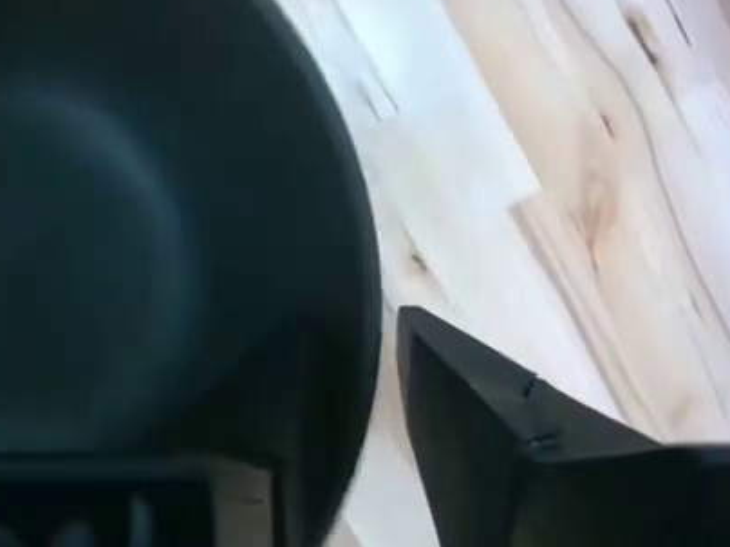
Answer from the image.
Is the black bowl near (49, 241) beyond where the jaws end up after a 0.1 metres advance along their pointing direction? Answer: no
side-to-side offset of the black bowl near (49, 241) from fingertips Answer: 0.076 metres to the left
